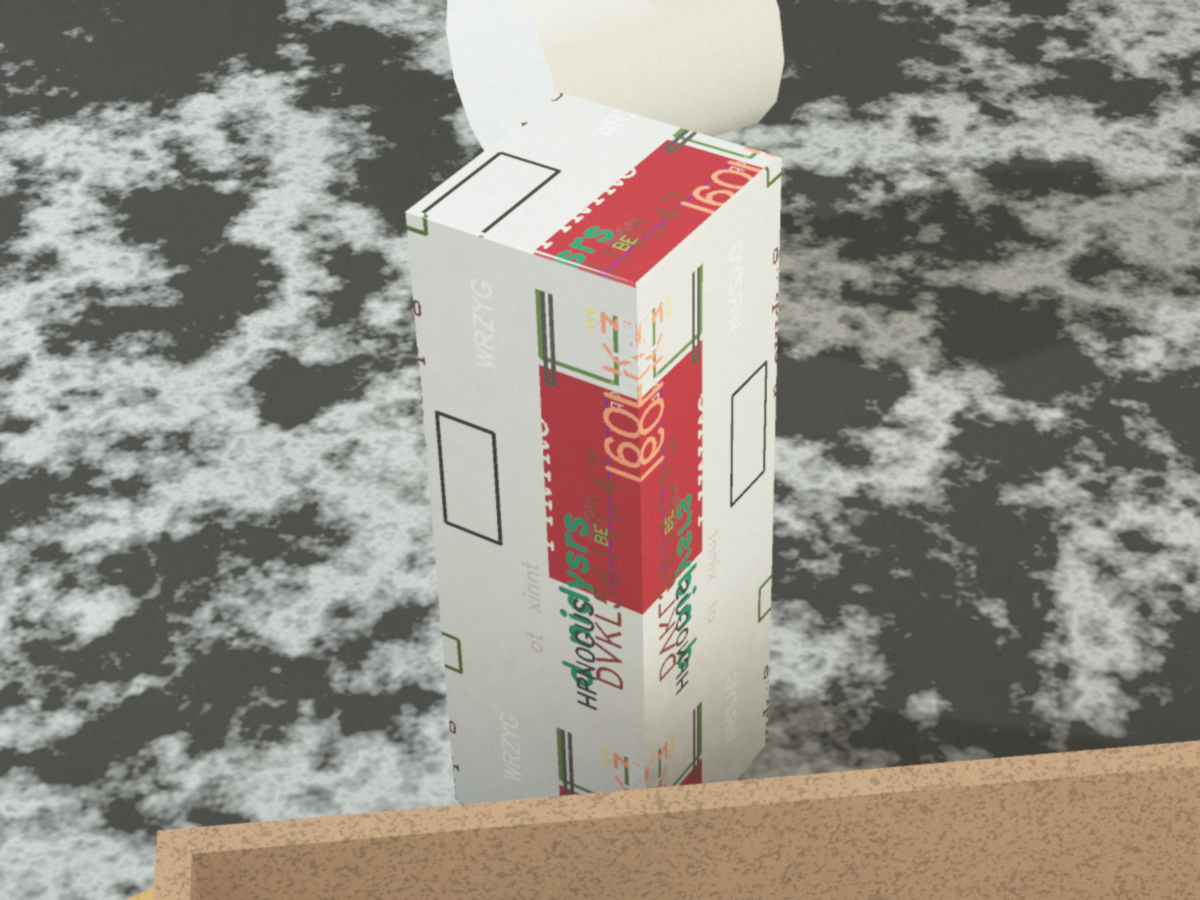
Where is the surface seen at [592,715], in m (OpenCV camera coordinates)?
(-0.002, 0.073, 0.668)

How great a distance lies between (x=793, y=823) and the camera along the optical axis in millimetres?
562

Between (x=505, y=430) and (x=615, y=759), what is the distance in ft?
0.35

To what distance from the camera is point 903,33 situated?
43.62 inches

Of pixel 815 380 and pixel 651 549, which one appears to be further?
pixel 815 380

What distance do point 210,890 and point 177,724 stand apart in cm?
20.5

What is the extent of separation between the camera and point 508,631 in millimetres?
669

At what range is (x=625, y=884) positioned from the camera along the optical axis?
56.9 cm

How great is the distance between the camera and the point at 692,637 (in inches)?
26.26

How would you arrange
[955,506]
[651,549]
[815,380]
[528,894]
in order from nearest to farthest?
1. [528,894]
2. [651,549]
3. [955,506]
4. [815,380]

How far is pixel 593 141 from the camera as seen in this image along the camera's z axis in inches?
24.64

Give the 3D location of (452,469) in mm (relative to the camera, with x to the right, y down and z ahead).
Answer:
(-39, 5, 645)

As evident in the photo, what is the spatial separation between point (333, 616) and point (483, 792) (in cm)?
10.6

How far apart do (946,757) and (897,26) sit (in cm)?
47.5

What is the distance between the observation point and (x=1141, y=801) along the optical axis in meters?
0.57

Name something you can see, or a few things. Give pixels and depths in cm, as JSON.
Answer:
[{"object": "box", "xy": [601, 451], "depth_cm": 60.9}]

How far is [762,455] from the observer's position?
669 millimetres

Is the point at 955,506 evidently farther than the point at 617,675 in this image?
Yes
